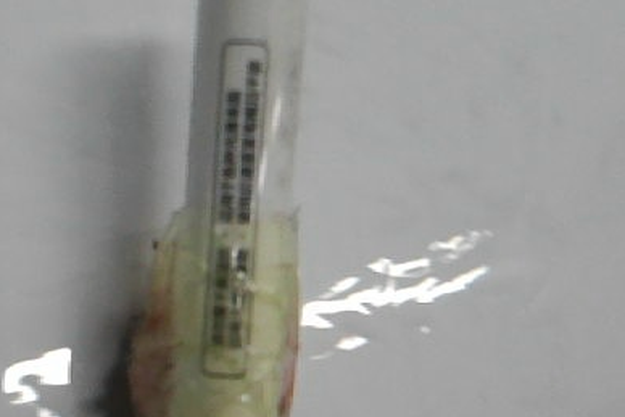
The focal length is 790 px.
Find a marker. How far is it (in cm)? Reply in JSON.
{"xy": [218, 337], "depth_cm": 9.5}
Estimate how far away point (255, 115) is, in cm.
9.2
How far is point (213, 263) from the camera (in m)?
0.094
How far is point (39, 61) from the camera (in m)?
0.126
